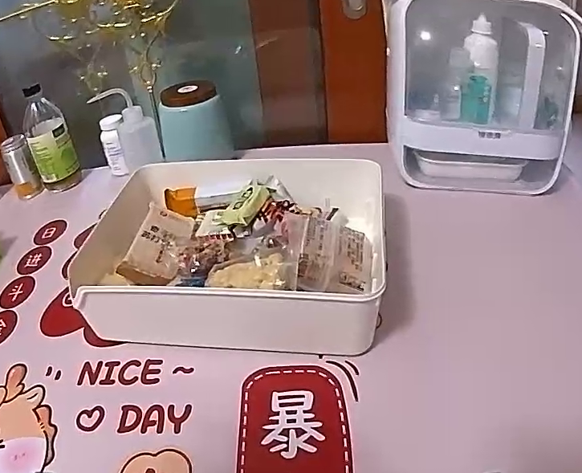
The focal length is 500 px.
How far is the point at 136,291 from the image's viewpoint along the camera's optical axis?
435mm

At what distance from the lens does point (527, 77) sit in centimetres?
57.4

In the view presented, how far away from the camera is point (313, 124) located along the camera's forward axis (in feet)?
2.833

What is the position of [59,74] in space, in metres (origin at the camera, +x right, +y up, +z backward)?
(-0.411, 0.315, -0.794)

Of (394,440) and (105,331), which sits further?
(105,331)

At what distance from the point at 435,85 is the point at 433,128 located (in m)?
0.061

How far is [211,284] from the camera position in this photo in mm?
478

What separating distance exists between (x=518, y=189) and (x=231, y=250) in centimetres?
43.3

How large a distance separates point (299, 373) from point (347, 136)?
1.701 ft

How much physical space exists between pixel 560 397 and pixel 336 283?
252 mm

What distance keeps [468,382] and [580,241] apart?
12.52 inches

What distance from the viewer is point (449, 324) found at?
48.9 centimetres

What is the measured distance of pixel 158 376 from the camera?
45.8 cm

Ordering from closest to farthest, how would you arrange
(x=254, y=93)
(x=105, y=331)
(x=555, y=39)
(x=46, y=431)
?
(x=46, y=431), (x=105, y=331), (x=555, y=39), (x=254, y=93)

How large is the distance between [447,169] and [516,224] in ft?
0.406

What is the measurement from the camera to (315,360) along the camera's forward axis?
46.1 cm

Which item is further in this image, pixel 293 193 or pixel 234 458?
pixel 293 193

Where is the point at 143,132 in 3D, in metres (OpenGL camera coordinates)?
(-0.225, 0.168, -0.731)

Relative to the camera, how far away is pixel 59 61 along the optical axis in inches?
30.67

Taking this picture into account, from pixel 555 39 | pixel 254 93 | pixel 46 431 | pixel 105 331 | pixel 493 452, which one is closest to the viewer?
pixel 493 452

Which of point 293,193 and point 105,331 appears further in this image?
point 293,193

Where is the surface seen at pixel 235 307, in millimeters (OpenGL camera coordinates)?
(-49, -63, -432)

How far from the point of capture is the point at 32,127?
73.9 centimetres
